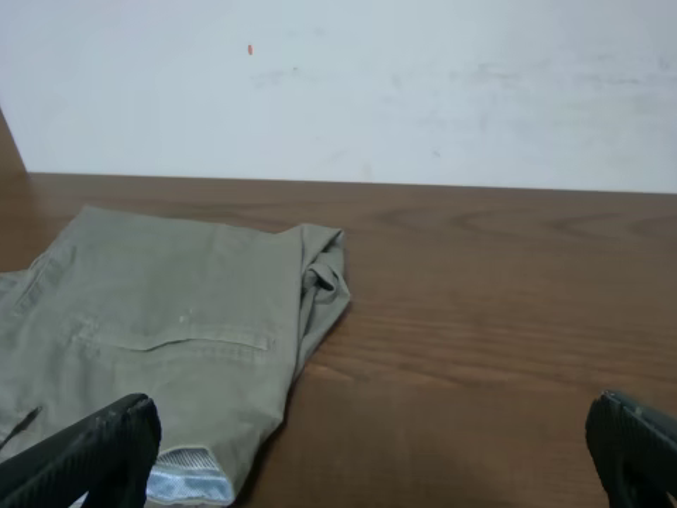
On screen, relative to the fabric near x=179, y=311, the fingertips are lower.
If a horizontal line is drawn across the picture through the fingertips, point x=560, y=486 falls below it.
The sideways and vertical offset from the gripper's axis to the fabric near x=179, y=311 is 5.6 inches to the left and 4.4 inches down.
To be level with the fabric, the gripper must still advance 8.2 inches.
